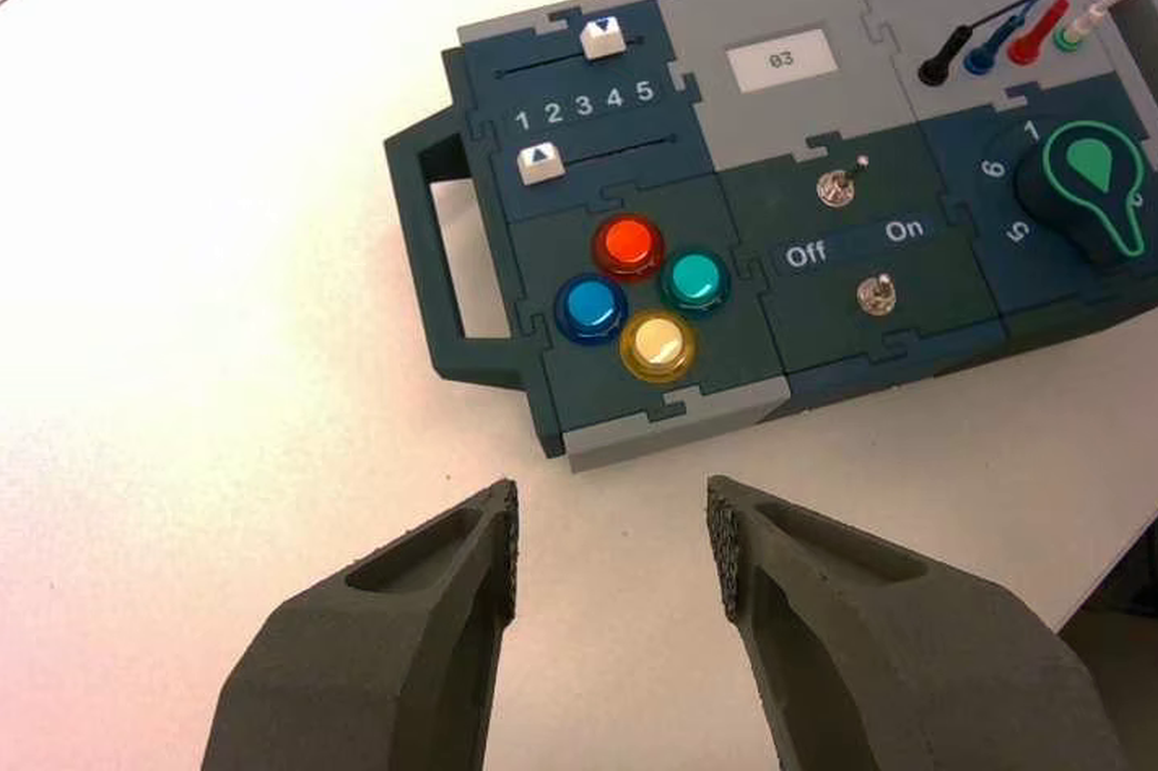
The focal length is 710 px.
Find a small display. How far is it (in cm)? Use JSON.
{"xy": [783, 57], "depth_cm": 34.2}
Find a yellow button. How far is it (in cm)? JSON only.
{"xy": [657, 345], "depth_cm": 30.3}
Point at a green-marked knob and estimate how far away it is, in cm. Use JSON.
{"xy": [1090, 186], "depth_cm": 29.8}
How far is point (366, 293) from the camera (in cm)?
41.6
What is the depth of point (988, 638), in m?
0.073
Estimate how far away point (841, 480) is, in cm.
38.2
